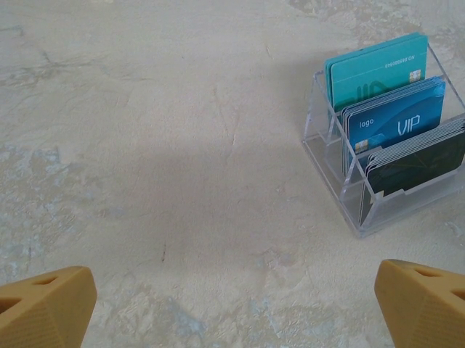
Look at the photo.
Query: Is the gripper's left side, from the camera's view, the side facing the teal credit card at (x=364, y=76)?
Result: No.
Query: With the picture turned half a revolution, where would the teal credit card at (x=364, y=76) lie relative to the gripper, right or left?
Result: Left.
